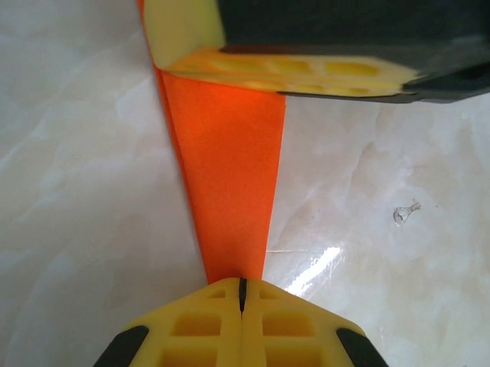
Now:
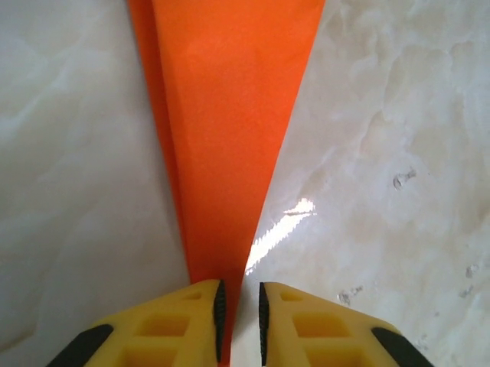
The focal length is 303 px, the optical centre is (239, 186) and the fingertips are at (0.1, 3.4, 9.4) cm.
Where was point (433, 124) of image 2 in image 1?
[437, 153]
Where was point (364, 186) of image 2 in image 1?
[358, 221]
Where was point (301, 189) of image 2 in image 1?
[285, 226]
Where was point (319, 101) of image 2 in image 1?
[302, 135]
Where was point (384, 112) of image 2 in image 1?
[377, 142]
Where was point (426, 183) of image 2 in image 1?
[434, 216]
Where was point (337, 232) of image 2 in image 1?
[329, 272]
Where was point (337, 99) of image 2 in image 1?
[321, 132]
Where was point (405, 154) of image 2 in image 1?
[405, 186]
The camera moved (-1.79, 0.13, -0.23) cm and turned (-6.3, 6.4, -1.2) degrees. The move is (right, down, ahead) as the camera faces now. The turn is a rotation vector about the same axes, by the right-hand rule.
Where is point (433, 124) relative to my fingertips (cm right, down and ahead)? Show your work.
Same point in image 1: (437, 153)
Lens distortion: small
With the camera's turn undone = (437, 153) rotated by (6.3, -6.4, 1.2) degrees = (396, 126)
Parallax in x = 396 - 433 = -37 px
Pixels from centre = 396 - 239 = 157 px
Depth = (focal length * move right - pixels from centre * move ahead) / parallax = (303 * (-1.79) - 157 * (-0.23)) / (-37) = (-542.37 - (-36.11)) / (-37) = -506.26 / (-37) = 13.7 cm
Right of the camera = (x - centre x) * depth / focal length = (433 - 239) * 13.7 / 303 = 8.8 cm
Down from the camera = (y - centre y) * depth / focal length = (124 - 186) * 13.7 / 303 = -2.8 cm
Offset = (right, down, depth) - fingertips = (8.8, -2.8, 13.7) - (0.1, 3.4, 9.4) = (8.7, -6.2, 4.3) cm
Would closing now pinch that exact spot? no
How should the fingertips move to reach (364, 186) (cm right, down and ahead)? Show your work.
Same point in image 1: (358, 221)
Lens distortion: small
With the camera's turn undone = (358, 221) rotated by (6.3, -6.4, 1.2) degrees = (319, 189)
Parallax in x = 319 - 364 = -45 px
Pixels from centre = 319 - 239 = 80 px
Depth = (focal length * move right - pixels from centre * move ahead) / parallax = (303 * (-1.79) - 80 * (-0.23)) / (-45) = (-542.37 - (-18.4)) / (-45) = -523.97 / (-45) = 11.6 cm
Right of the camera = (x - centre x) * depth / focal length = (364 - 239) * 11.6 / 303 = 4.8 cm
Down from the camera = (y - centre y) * depth / focal length = (186 - 186) * 11.6 / 303 = 0.0 cm
Offset = (right, down, depth) - fingertips = (4.8, 0.0, 11.6) - (0.1, 3.4, 9.4) = (4.7, -3.4, 2.2) cm
Would closing now pinch that exact spot? no
